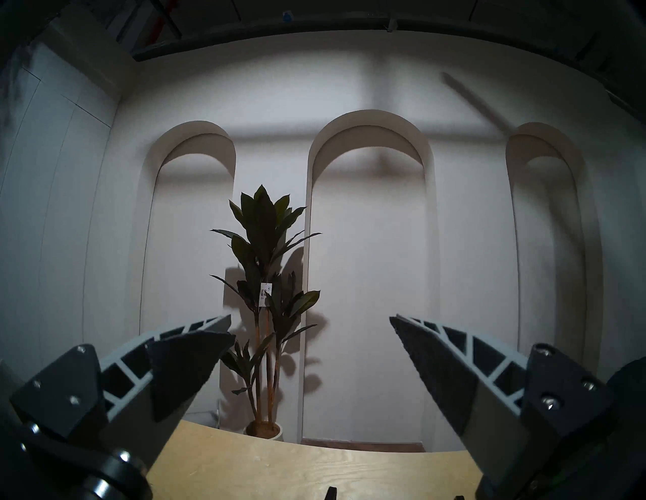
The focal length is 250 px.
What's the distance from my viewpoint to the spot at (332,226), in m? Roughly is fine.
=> Approx. 1.68 metres.
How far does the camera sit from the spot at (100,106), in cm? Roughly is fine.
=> Approx. 155 centimetres.
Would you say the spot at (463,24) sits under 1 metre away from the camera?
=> No.
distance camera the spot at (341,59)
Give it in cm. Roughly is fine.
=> Approx. 164 centimetres.
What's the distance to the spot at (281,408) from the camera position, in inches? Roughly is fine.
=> Approx. 54 inches.
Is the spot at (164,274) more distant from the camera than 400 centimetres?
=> No.
